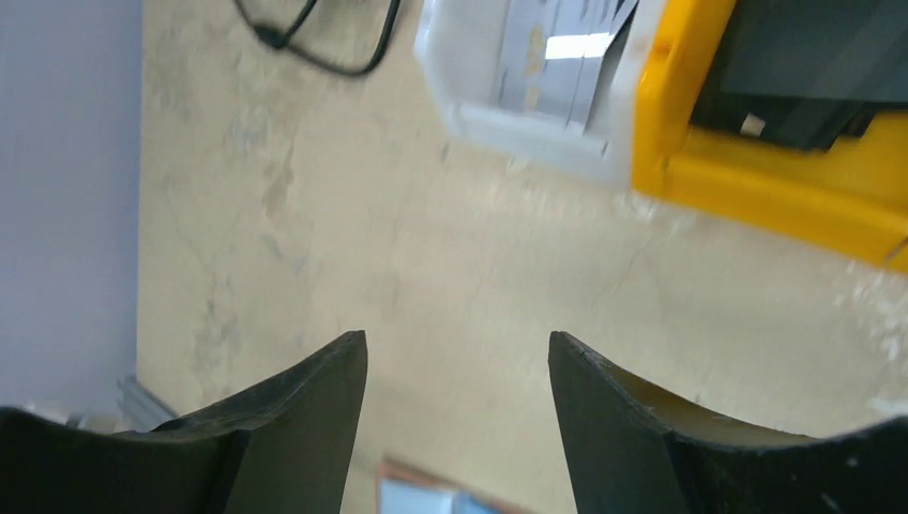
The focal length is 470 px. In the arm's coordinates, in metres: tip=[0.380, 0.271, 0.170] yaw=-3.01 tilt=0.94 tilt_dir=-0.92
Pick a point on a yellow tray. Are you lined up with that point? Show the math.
Yellow tray: pixel (827, 197)
Going straight down, the gripper lands at: (605, 300)
Error right in the picture ≈ 0.101 m
Error up in the picture ≈ 0.051 m
Picture right, in the arm's axes = (cos(yaw), sin(yaw)) = (cos(-3.01), sin(-3.01)) = (-0.991, -0.131)
Picture up, in the arm's axes = (-sin(yaw), cos(yaw)) = (0.131, -0.991)
Move = error right × picture right + error up × picture up = 0.101 × (-0.991, -0.131) + 0.051 × (0.131, -0.991) = (-0.093, -0.064) m
Target = tip + move = (0.380, 0.271) + (-0.093, -0.064) = (0.287, 0.207) m
Distance to move = √((-0.093)² + (-0.064)²) = 0.113 m
Lined up (within 0.02 m)? 0.113 ≥ 0.02, so no
